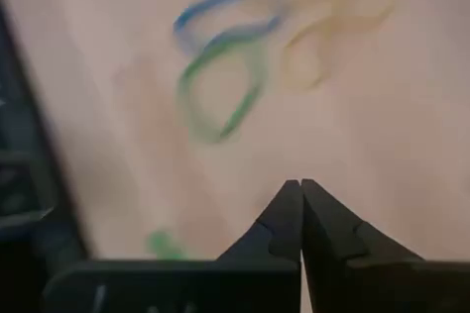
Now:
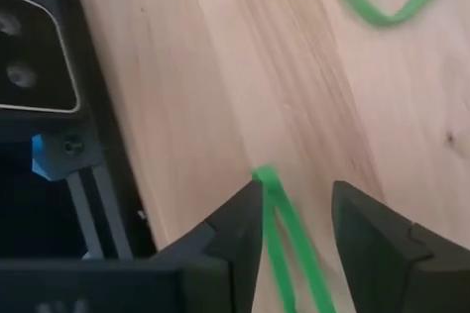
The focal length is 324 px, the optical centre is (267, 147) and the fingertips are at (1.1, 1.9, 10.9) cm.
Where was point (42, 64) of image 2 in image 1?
[26, 190]
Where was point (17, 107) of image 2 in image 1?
[19, 214]
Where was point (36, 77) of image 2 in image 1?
[25, 198]
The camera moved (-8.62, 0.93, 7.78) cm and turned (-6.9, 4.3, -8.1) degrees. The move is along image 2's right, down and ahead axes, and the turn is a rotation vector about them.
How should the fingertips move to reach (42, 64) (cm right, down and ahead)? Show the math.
Match in image 1: (26, 190)
Lens distortion: small
Without the rotation = (26, 190) rotated by (6.9, -4.3, 8.1) degrees = (-14, 114)
Shift in x = -14 - 42 = -56 px
Pixels from centre = -14 - 267 = -281 px
Depth = (focal length · move right - pixels from centre · move ahead) / shift = (324 · (-8.62) - (-281) · 7.78) / (-56) = (-2792.88 - (-2186.18)) / (-56) = -606.7 / (-56) = 10.8 cm
Right of the camera = (x - centre x) · depth / focal length = (42 - 267) · 10.8 / 324 = -7.5 cm
Down from the camera = (y - centre y) · depth / focal length = (64 - 147) · 10.8 / 324 = -2.8 cm
Offset = (right, down, depth) - fingertips = (-7.5, -2.8, 10.8) - (1.1, 1.9, 10.9) = (-8.6, -4.7, -0.1) cm
Would the fingertips close on that exact spot? no
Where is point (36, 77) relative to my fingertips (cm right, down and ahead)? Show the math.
Match in image 1: (25, 198)
Lens distortion: small
Without the rotation = (25, 198) rotated by (6.9, -4.3, 8.1) degrees = (-16, 122)
Shift in x = -16 - 36 = -52 px
Pixels from centre = -16 - 267 = -283 px
Depth = (focal length · move right - pixels from centre · move ahead) / shift = (324 · (-8.62) - (-283) · 7.78) / (-52) = (-2792.88 - (-2201.74)) / (-52) = -591.14 / (-52) = 11.4 cm
Right of the camera ≈ -8.3 cm
Down from the camera ≈ -2.5 cm
Offset = (right, down, depth) - fingertips = (-8.3, -2.5, 11.4) - (1.1, 1.9, 10.9) = (-9.4, -4.4, 0.5) cm
Would the fingertips close on that exact spot? no
